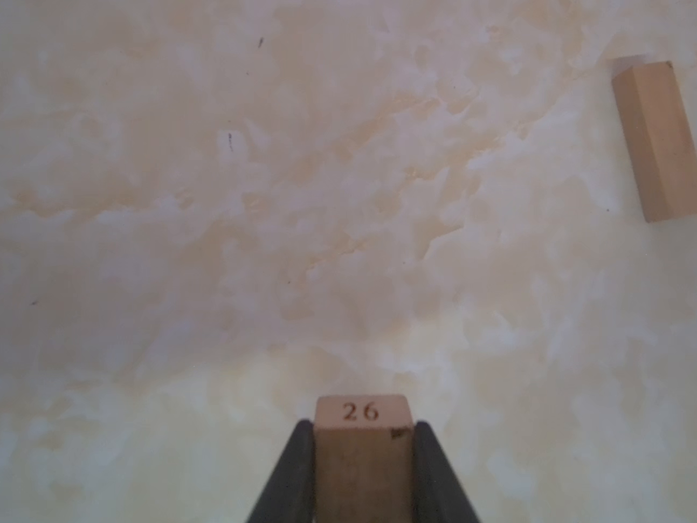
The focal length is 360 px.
Pixel (x=368, y=51) and pixel (x=551, y=7): distance? [centimetres] No need to be exact.
11
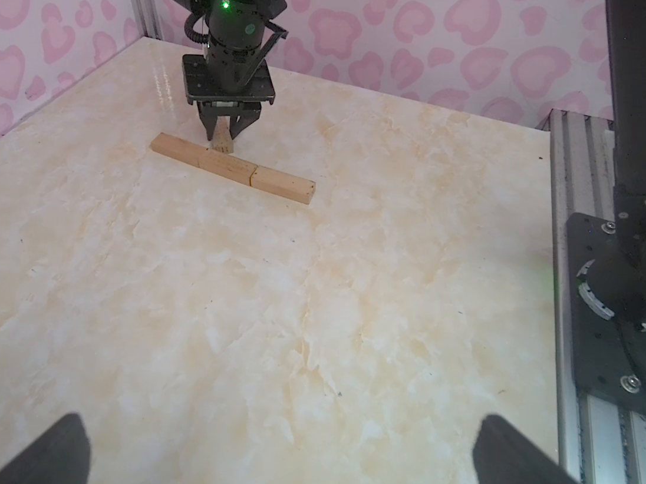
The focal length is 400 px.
Pixel (x=462, y=176) and pixel (x=620, y=322): distance? [centimetres] No need to be exact.
21
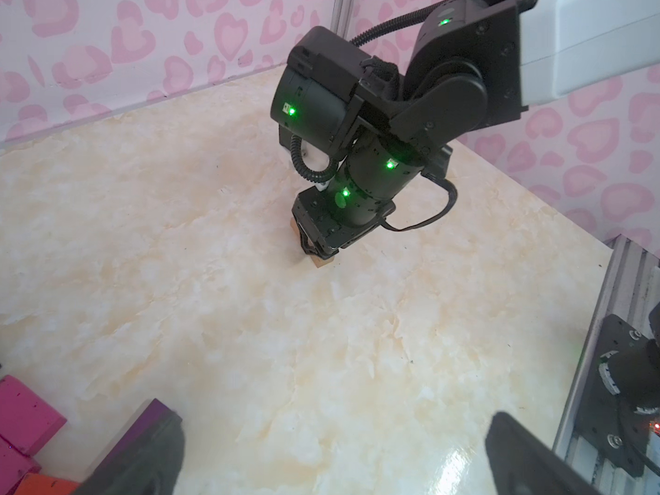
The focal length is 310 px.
Pixel (x=414, y=260) and pixel (x=452, y=483): distance? [centimetres] No need to be exact.
24
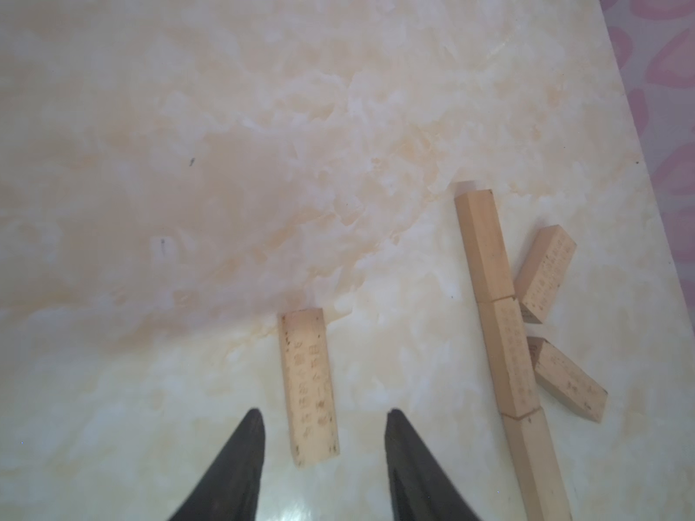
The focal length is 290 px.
Pixel (x=515, y=451) and pixel (x=551, y=420): distance? [centimetres] No need to be exact.
5
